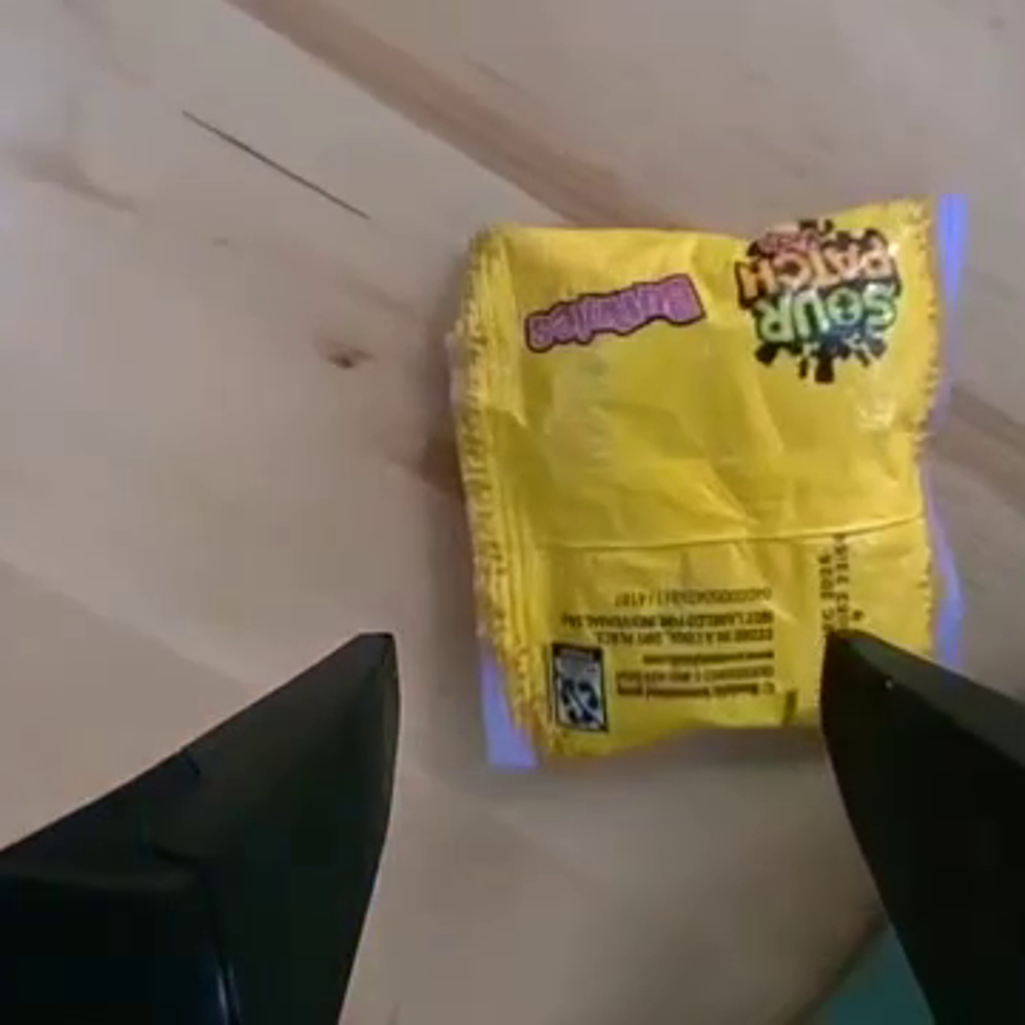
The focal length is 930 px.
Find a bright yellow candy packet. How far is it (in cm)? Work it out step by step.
Pixel: (704, 513)
Edges: (702, 233), (735, 730)
Apparent span = √((735 − 702)² + (730 − 233)²) = 498 px
Actual span ≈ 6.9 cm
Distance from the camera = focal length × actual span / apparent span = 930 × 6.9 / 498 = 12.9 cm
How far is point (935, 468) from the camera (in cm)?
14.3
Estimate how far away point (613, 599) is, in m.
0.129
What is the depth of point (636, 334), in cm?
12.5
